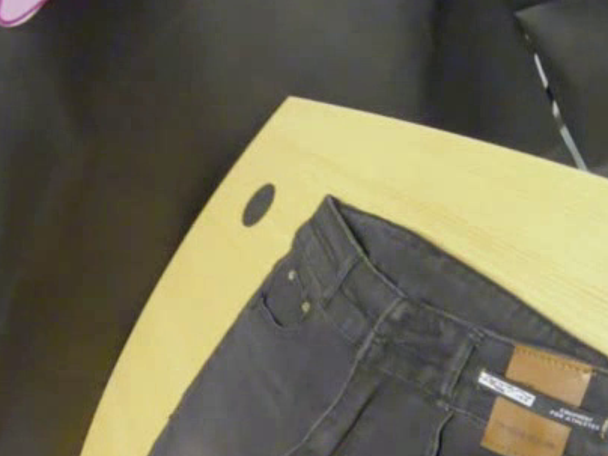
What's the straight distance from the point at (206, 145) over to the point at (139, 300)?
Options: 24.7 cm | 86.0 cm | 46.1 cm
-> 24.7 cm
What's the camera depth reading for the point at (425, 330)?
Options: 41.2 cm | 24.6 cm
-> 24.6 cm
How far is the point at (425, 330) away from the point at (525, 319)?
Options: 1.5 cm | 5.6 cm | 2.9 cm
-> 5.6 cm
Give an estimate of the distance between the point at (224, 422) and the point at (450, 76).
Options: 59.7 cm | 41.8 cm | 20.5 cm | 29.3 cm
-> 59.7 cm
What is the distance between the camera and the point at (525, 319)?
Options: 11.4 cm | 21.2 cm | 39.3 cm | 6.2 cm
-> 21.2 cm
